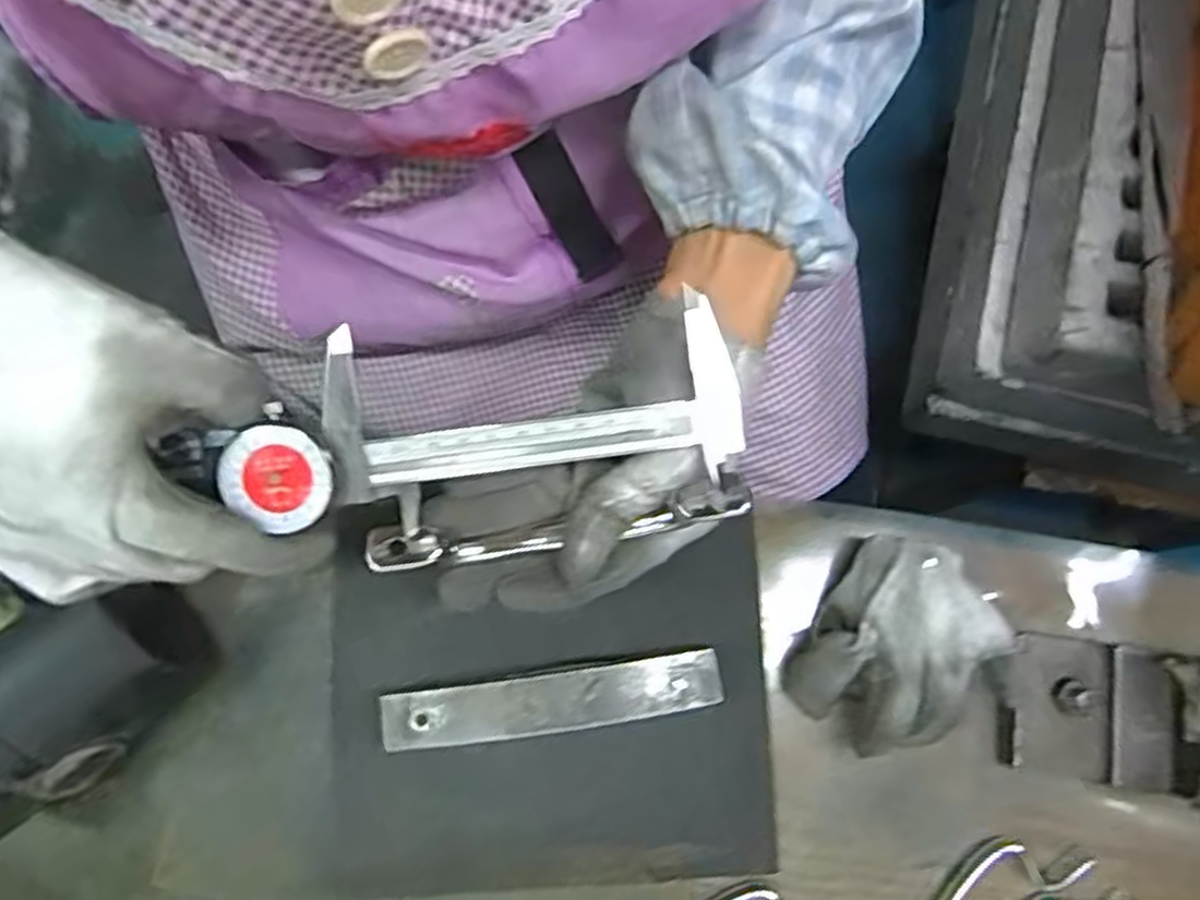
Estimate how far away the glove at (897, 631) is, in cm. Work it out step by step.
Opposite edges: (946, 547), (816, 720)
Actual size ≈ 9.8 cm
Size in the image = √((946 − 816)² + (720 − 547)²) = 216 px
Focal length ≈ 810 px
Depth = focal length × actual size ÷ size in the image = 810 × 9.8 ÷ 216 = 36.8 cm
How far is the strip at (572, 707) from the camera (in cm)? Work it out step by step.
Opposite edges: (381, 726), (721, 678)
Actual size ≈ 14.9 cm
Size in the image = √((721 − 381)² + (726 − 678)²) = 343 px
Depth = focal length × actual size ÷ size in the image = 810 × 14.9 ÷ 343 = 35.2 cm
